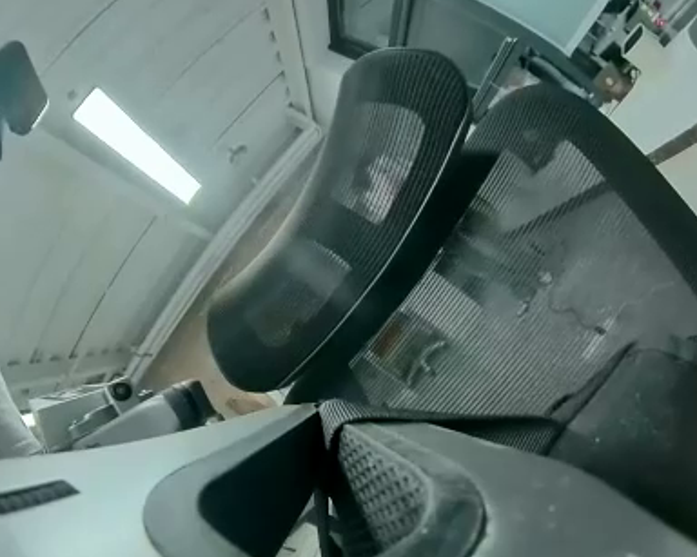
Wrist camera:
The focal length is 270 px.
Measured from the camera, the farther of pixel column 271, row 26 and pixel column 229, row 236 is pixel column 229, row 236.
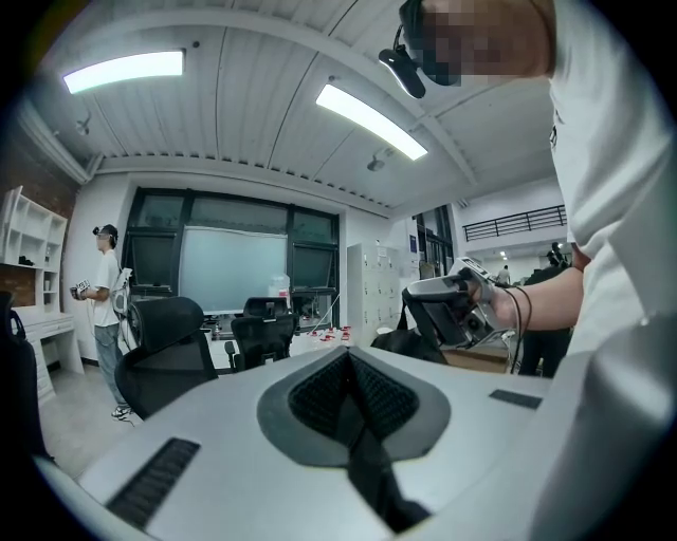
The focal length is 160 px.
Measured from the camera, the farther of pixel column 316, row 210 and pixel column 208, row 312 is pixel column 316, row 210.
